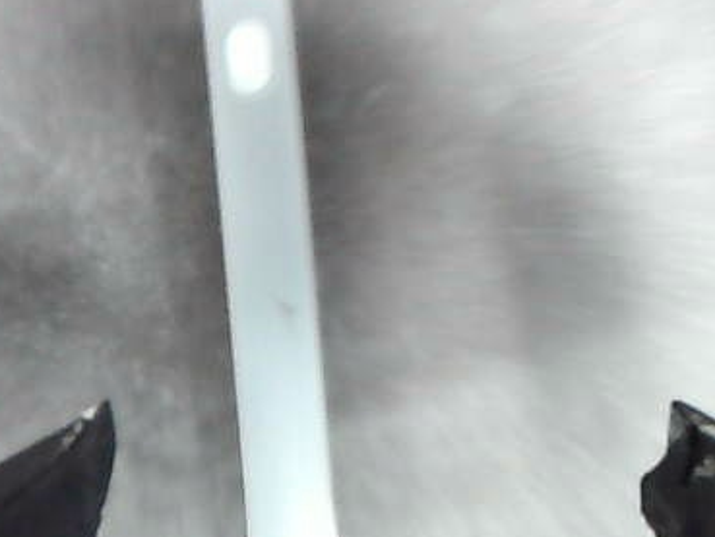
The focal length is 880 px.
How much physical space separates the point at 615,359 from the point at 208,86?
0.392 feet

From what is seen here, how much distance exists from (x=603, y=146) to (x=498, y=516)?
96mm

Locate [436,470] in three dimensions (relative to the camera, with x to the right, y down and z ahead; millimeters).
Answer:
(19, 47, 205)

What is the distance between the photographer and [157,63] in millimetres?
211

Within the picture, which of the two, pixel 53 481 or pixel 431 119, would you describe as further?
pixel 431 119

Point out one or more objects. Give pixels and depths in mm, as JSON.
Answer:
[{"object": "grey handle", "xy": [270, 276], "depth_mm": 190}]

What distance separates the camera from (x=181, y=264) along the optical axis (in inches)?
8.04

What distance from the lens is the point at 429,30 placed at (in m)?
0.223

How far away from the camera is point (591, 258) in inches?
8.62

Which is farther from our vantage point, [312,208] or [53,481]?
[312,208]

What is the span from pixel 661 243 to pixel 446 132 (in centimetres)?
6.2

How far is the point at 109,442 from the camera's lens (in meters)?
0.130

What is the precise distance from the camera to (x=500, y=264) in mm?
215

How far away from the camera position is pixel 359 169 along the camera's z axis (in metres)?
0.214

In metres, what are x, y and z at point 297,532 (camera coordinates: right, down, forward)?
(-0.013, 0.056, 0.189)

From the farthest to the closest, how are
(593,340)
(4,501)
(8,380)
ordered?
(593,340)
(8,380)
(4,501)

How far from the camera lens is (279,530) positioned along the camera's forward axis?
18.9 centimetres

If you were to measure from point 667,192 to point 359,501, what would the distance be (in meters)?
0.110
